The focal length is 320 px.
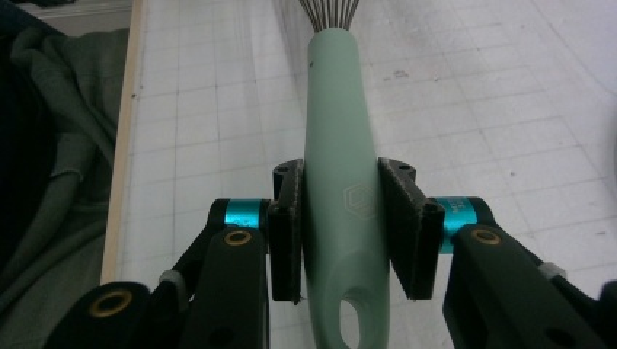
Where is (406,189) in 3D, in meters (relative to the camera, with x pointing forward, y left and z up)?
(0.079, -0.024, -0.004)

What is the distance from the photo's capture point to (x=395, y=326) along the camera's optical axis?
0.428ft

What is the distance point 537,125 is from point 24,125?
351mm

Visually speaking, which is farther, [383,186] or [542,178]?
[542,178]

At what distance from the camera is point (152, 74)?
197 mm

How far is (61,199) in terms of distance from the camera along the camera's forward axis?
9.38 inches

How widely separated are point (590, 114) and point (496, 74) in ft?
0.174

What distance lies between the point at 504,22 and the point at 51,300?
36.0 centimetres

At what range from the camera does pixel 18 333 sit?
20.1 centimetres

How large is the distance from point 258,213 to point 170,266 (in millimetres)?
89

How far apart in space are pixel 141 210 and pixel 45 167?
0.149 metres

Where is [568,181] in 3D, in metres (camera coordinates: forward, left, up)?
(0.158, -0.131, -0.003)

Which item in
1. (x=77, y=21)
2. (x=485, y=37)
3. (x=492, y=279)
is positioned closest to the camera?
(x=492, y=279)

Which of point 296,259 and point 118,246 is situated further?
point 118,246

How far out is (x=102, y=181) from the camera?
262mm

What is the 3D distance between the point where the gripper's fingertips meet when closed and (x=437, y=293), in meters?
0.068

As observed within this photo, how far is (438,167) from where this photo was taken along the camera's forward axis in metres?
0.162

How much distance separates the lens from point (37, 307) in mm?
211

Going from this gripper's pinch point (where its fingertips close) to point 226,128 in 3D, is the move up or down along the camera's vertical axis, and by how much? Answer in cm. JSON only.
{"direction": "up", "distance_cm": 3.4}

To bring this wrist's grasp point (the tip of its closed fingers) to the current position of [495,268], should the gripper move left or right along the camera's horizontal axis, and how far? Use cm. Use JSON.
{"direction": "right", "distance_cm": 2.6}

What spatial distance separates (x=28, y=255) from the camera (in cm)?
22.1

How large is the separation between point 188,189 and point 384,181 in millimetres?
108

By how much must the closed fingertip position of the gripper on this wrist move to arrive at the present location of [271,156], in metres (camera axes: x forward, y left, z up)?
(0.056, 0.029, 0.018)

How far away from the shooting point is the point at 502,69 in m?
0.192

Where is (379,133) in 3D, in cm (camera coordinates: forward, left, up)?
(17.3, -3.9, 2.3)

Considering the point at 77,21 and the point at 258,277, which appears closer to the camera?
the point at 258,277

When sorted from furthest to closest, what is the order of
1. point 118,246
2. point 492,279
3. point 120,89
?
point 120,89
point 118,246
point 492,279
